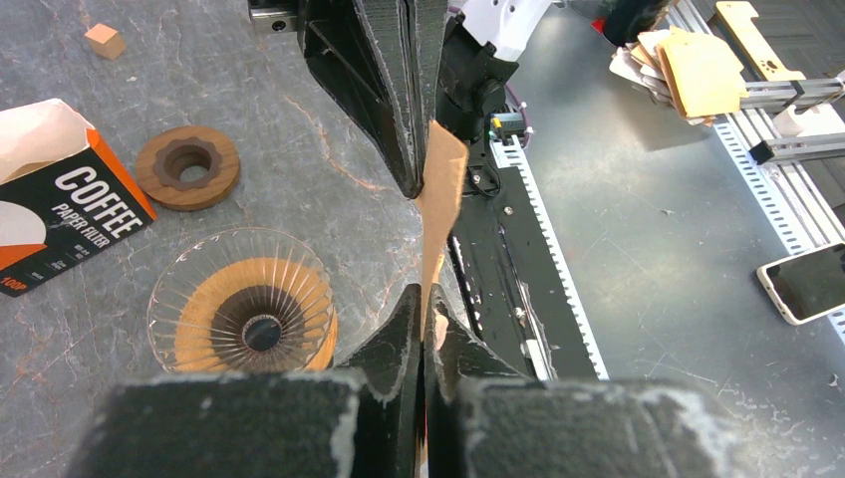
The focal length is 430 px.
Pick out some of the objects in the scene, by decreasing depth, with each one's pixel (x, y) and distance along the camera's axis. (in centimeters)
smartphone: [808, 286]; 54.5 cm
small wooden cube: [104, 40]; 49.9 cm
round wooden coaster: [159, 163]; 44.3 cm
coffee filter box: [66, 197]; 34.6 cm
round wooden coaster: [207, 333]; 26.3 cm

